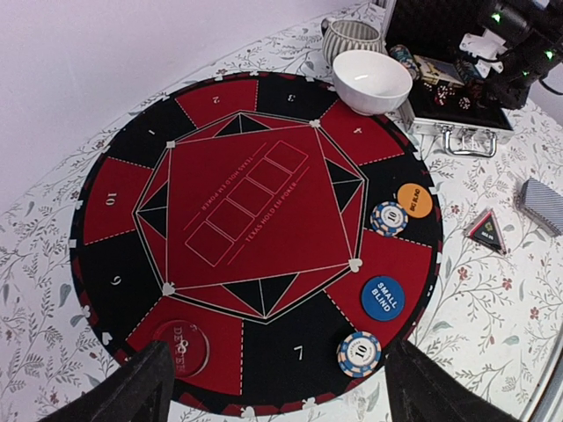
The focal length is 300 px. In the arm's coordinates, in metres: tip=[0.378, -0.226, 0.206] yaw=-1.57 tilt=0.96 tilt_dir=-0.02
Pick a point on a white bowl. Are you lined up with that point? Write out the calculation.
White bowl: pixel (372, 83)
Going straight down, the gripper lands at: (276, 360)
Error right in the image ≈ 0.143 m
Error up in the image ≈ 0.363 m
Image right, in the arm's axes = (cos(yaw), sin(yaw)) = (cos(-1.57), sin(-1.57)) = (0.001, -1.000)
Image up, in the arm's axes = (-sin(yaw), cos(yaw)) = (1.000, 0.001)
Move = error right × image right + error up × image up = 0.143 × (0.001, -1.000) + 0.363 × (1.000, 0.001) = (0.363, -0.143) m
Target = tip + move = (0.378, -0.226) + (0.363, -0.143) = (0.741, -0.369) m
Distance to move = √(0.363² + (-0.143)²) = 0.390 m
Lined up (within 0.02 m)? 0.390 ≥ 0.02, so no
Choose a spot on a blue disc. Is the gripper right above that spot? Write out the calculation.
Blue disc: pixel (382, 294)
Going straight down, the gripper lands at: (276, 360)
Error right in the image ≈ 0.110 m
Error up in the image ≈ 0.064 m
Image right, in the arm's axes = (cos(yaw), sin(yaw)) = (cos(-1.57), sin(-1.57)) = (0.001, -1.000)
Image up, in the arm's axes = (-sin(yaw), cos(yaw)) = (1.000, 0.001)
Move = error right × image right + error up × image up = 0.110 × (0.001, -1.000) + 0.064 × (1.000, 0.001) = (0.064, -0.110) m
Target = tip + move = (0.378, -0.226) + (0.064, -0.110) = (0.442, -0.336) m
Distance to move = √(0.064² + (-0.110)²) = 0.127 m
Lined up (within 0.02 m)? 0.127 ≥ 0.02, so no
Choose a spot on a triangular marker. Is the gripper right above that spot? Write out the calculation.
Triangular marker: pixel (484, 230)
Going straight down, the gripper lands at: (276, 360)
Error right in the image ≈ 0.270 m
Error up in the image ≈ 0.132 m
Image right, in the arm's axes = (cos(yaw), sin(yaw)) = (cos(-1.57), sin(-1.57)) = (0.001, -1.000)
Image up, in the arm's axes = (-sin(yaw), cos(yaw)) = (1.000, 0.001)
Move = error right × image right + error up × image up = 0.270 × (0.001, -1.000) + 0.132 × (1.000, 0.001) = (0.132, -0.270) m
Target = tip + move = (0.378, -0.226) + (0.132, -0.270) = (0.510, -0.496) m
Distance to move = √(0.132² + (-0.270)²) = 0.301 m
Lined up (within 0.02 m)? 0.301 ≥ 0.02, so no
